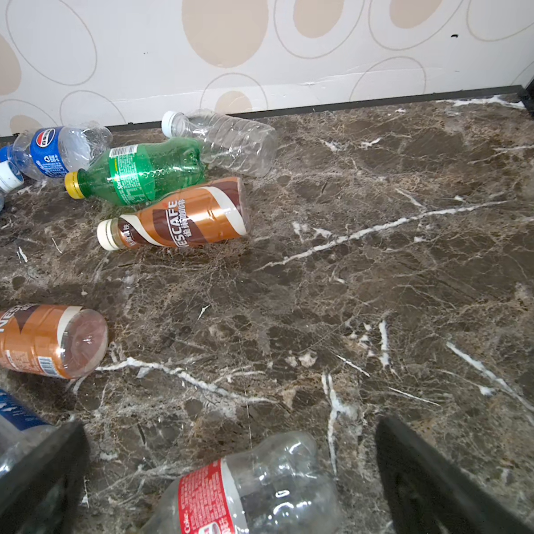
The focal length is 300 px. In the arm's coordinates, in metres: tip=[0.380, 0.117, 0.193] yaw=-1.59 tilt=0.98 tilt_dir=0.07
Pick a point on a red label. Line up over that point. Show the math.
Red label: at (203, 508)
Where the gripper would land: (256, 439)
Gap right in the image ≈ -0.032 m
Gap up in the image ≈ -0.036 m
Image right, in the arm's axes = (cos(yaw), sin(yaw)) = (cos(-1.59), sin(-1.59)) = (-0.019, -1.000)
Image up, in the arm's axes = (-sin(yaw), cos(yaw)) = (1.000, -0.019)
Move = gap right * image right + gap up * image up = -0.032 * (-0.019, -1.000) + (-0.036) * (1.000, -0.019) = (-0.035, 0.033) m
Target = tip + move = (0.380, 0.117) + (-0.035, 0.033) = (0.345, 0.150) m
Length of the move = sqrt((-0.035)^2 + 0.033^2) = 0.048 m
Lined up already (within 0.02 m)? 0.048 >= 0.02, so no
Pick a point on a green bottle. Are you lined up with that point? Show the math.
Green bottle: at (144, 171)
Where the gripper would land: (256, 439)
Gap right in the image ≈ -0.106 m
Gap up in the image ≈ 0.238 m
Image right, in the arm's axes = (cos(yaw), sin(yaw)) = (cos(-1.59), sin(-1.59)) = (-0.019, -1.000)
Image up, in the arm's axes = (-sin(yaw), cos(yaw)) = (1.000, -0.019)
Move = gap right * image right + gap up * image up = -0.106 * (-0.019, -1.000) + 0.238 * (1.000, -0.019) = (0.240, 0.101) m
Target = tip + move = (0.380, 0.117) + (0.240, 0.101) = (0.620, 0.218) m
Length of the move = sqrt(0.240^2 + 0.101^2) = 0.260 m
Lined up (within 0.02 m)? 0.260 >= 0.02, so no
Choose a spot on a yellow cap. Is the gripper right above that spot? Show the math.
Yellow cap: at (76, 193)
Where the gripper would land: (256, 439)
Gap right in the image ≈ -0.196 m
Gap up in the image ≈ 0.236 m
Image right, in the arm's axes = (cos(yaw), sin(yaw)) = (cos(-1.59), sin(-1.59)) = (-0.019, -1.000)
Image up, in the arm's axes = (-sin(yaw), cos(yaw)) = (1.000, -0.019)
Move = gap right * image right + gap up * image up = -0.196 * (-0.019, -1.000) + 0.236 * (1.000, -0.019) = (0.240, 0.192) m
Target = tip + move = (0.380, 0.117) + (0.240, 0.192) = (0.620, 0.309) m
Length of the move = sqrt(0.240^2 + 0.192^2) = 0.307 m
Lined up (within 0.02 m)? 0.307 >= 0.02, so no
